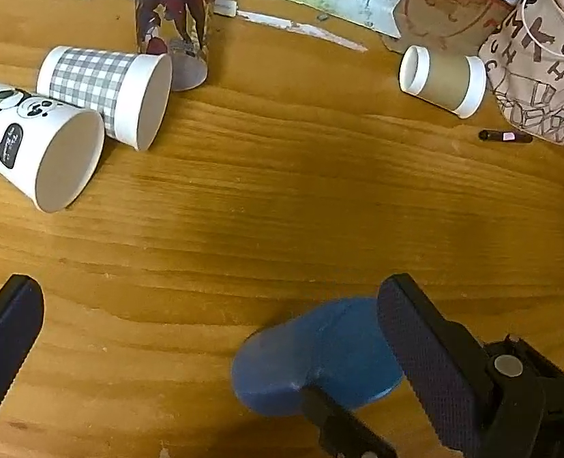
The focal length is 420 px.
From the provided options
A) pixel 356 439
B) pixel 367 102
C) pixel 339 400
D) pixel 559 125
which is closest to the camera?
pixel 356 439

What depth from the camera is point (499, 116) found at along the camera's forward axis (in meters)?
0.49

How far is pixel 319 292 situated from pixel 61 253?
0.596ft

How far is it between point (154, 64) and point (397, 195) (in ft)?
0.77

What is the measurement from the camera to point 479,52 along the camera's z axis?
53.5cm

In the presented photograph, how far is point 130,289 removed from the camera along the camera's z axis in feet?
0.84

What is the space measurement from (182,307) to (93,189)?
0.10 metres

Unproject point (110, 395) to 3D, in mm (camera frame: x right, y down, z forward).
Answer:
(-98, 106, 227)

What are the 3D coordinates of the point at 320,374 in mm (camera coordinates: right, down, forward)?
(18, 64, 176)

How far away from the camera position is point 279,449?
0.25 meters

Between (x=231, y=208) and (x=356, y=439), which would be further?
(x=231, y=208)

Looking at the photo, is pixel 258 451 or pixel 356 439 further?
pixel 258 451

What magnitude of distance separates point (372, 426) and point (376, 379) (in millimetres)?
127

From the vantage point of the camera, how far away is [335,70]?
0.41 m

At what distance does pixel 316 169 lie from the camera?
1.135 ft

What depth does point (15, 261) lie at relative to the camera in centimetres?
23.2

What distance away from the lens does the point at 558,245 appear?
0.44 metres

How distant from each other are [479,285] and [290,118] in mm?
236

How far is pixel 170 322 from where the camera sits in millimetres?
258

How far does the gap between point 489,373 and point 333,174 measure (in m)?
0.28

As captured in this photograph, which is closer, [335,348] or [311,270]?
[335,348]

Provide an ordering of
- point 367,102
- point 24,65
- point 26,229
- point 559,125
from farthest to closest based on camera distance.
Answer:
point 559,125, point 367,102, point 24,65, point 26,229

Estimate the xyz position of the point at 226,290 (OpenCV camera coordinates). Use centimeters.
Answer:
(-3.7, 4.2, 28.0)
